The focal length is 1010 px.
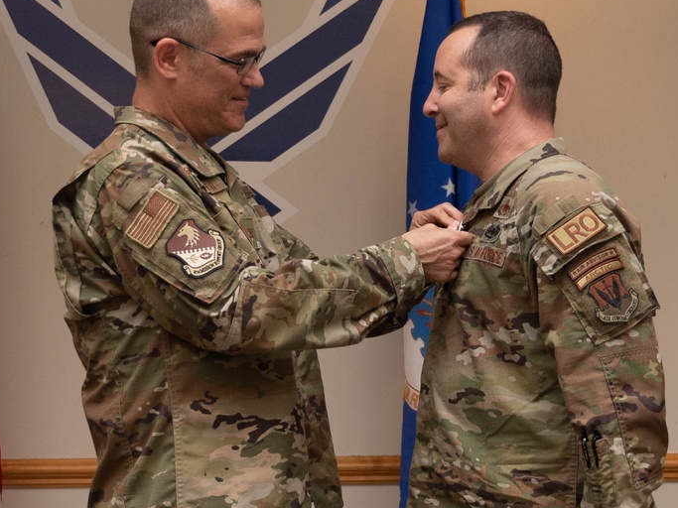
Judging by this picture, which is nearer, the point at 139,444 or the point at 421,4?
the point at 139,444

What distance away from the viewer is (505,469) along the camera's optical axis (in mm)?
1708

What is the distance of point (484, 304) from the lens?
5.74 feet

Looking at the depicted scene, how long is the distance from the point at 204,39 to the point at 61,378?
1.65 meters

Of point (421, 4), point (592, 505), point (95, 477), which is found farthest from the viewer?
point (421, 4)

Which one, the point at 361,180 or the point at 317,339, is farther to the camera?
the point at 361,180

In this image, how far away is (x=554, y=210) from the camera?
1.63 m

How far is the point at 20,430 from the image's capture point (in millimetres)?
3200

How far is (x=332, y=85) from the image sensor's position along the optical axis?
10.4 feet

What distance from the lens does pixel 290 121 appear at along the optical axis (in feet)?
10.4

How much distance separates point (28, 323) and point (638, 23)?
214 centimetres

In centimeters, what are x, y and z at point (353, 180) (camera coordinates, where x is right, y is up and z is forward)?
(5, 23, 318)

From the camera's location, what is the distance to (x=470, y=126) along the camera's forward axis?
6.15 ft

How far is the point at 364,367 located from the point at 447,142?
1.40 metres

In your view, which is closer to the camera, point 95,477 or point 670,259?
point 95,477

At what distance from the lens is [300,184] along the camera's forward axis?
125 inches

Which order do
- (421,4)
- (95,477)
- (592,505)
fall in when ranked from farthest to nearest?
(421,4), (95,477), (592,505)

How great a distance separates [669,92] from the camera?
3140mm

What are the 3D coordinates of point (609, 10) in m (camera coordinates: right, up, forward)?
(0.84, 0.76, 3.14)

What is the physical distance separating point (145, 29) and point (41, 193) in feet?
4.59

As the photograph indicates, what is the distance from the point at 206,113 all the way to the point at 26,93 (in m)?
1.44

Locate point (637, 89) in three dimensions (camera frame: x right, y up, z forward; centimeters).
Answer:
(94, 51, 315)

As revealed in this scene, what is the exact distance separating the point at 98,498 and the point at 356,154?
1.59 metres
